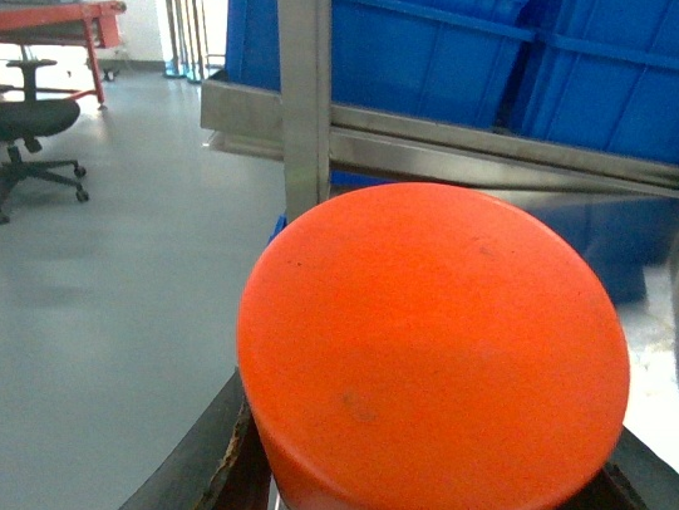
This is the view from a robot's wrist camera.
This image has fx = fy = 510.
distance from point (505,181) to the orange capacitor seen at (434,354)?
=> 73.7 cm.
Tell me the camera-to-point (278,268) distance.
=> 6.6 cm.
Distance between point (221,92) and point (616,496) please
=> 74.6 cm.
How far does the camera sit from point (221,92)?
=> 73.2 cm.
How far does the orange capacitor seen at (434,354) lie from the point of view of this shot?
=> 6.0 cm.
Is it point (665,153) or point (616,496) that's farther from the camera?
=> Point (665,153).
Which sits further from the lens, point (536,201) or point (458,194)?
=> Point (536,201).
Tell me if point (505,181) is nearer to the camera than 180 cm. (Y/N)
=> Y.
